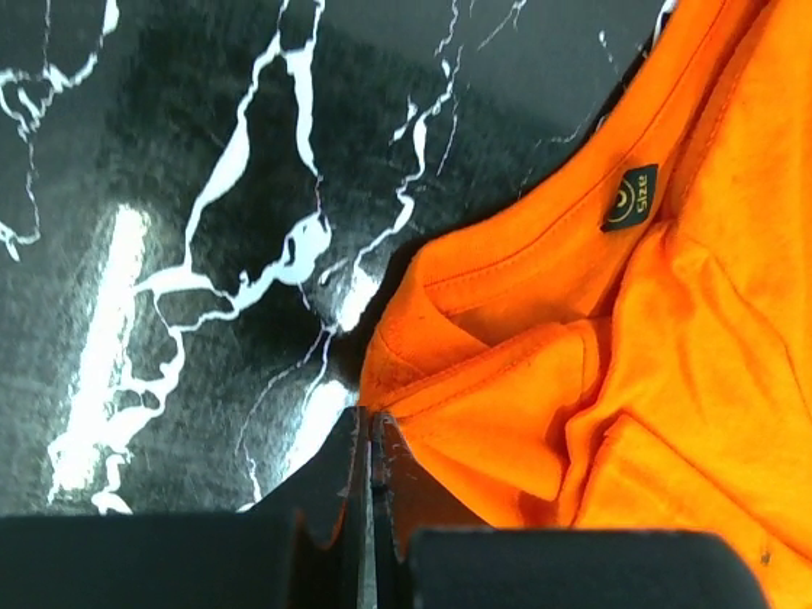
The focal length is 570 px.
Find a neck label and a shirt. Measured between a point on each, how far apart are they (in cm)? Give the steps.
Neck label: pixel (630, 196), depth ≈ 16.2 cm
Shirt: pixel (669, 364), depth ≈ 17.6 cm
Gap across the image ≈ 5.2 cm
Depth gap = 17.6 - 16.2 = 1.4 cm
Straight-line distance = √(gap across the image² + depth gap²) = √(5.2² + 1.4²) = 5.4 cm
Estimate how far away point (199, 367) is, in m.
0.159
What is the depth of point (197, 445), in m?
0.168
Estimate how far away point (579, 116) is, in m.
0.159
